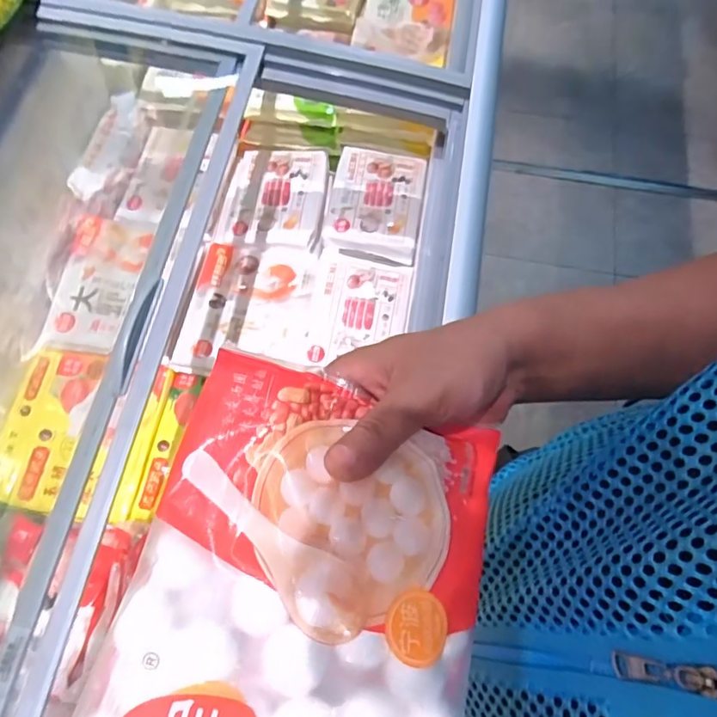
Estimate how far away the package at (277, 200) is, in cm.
107.3
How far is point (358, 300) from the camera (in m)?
0.940
